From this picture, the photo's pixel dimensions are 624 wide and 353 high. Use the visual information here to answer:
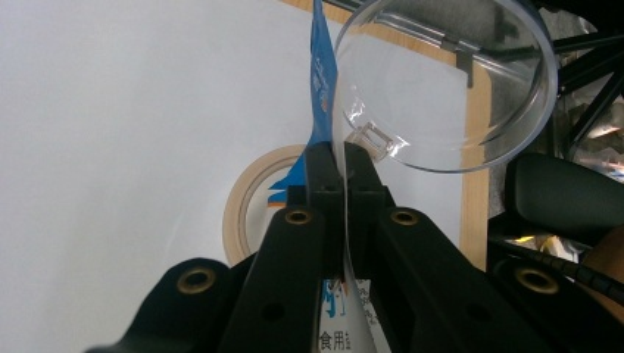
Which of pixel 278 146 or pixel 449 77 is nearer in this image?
pixel 278 146

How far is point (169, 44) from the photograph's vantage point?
255mm

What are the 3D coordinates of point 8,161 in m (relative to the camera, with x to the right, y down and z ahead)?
(-0.197, -0.010, 0.206)

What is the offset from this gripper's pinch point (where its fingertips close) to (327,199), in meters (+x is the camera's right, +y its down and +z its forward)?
(-0.001, 0.011, -0.022)

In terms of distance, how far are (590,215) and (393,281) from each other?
0.42 m

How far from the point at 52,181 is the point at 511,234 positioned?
458 mm

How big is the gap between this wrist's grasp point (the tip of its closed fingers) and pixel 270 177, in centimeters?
5.7

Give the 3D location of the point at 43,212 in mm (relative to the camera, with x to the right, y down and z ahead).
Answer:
(-172, 23, 203)

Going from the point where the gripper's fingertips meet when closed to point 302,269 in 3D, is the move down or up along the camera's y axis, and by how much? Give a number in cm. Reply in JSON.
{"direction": "down", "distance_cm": 2.3}

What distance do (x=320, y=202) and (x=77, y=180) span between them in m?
0.20

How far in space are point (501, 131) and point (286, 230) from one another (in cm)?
10.0

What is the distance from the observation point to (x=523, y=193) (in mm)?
368

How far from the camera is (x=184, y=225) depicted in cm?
22.3

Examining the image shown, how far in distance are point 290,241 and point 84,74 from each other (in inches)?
9.71

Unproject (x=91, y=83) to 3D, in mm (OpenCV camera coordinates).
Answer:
(-161, -69, 232)

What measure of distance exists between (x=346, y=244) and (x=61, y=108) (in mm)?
238

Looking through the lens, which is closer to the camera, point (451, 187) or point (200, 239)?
point (200, 239)

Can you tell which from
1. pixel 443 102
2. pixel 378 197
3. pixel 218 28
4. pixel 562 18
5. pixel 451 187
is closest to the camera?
pixel 378 197

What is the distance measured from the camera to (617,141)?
120.1cm

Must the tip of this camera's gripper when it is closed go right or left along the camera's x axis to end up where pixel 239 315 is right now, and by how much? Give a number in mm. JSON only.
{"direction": "left", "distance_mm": 16}

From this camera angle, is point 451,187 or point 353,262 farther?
point 451,187

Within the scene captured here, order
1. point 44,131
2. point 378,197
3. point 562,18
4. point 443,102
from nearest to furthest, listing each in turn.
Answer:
point 378,197 → point 44,131 → point 443,102 → point 562,18

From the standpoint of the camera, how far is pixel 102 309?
19.8 centimetres

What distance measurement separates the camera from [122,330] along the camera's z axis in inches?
7.79

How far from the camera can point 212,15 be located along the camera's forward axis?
0.893 feet

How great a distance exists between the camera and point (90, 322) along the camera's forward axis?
195 millimetres

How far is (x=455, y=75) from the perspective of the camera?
33.5cm
